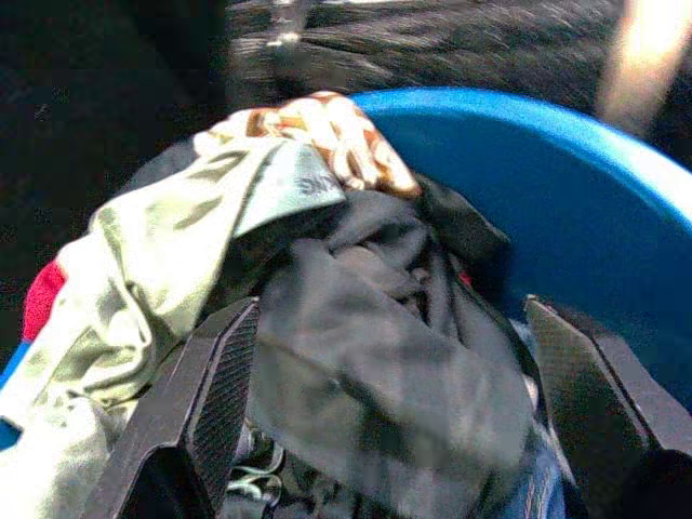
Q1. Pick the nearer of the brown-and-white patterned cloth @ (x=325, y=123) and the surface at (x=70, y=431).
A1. The surface at (x=70, y=431).

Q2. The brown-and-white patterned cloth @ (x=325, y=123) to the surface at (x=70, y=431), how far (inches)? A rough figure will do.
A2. 7 in.

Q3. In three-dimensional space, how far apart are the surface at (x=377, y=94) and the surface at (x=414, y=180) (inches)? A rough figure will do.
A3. 2 in.

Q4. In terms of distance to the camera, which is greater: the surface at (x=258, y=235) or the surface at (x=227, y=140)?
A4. The surface at (x=227, y=140).

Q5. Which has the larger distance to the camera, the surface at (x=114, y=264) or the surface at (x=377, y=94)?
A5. The surface at (x=377, y=94).

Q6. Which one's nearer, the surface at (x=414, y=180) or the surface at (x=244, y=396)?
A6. The surface at (x=244, y=396).

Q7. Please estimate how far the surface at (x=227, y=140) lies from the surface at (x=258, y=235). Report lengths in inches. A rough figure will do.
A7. 3 in.

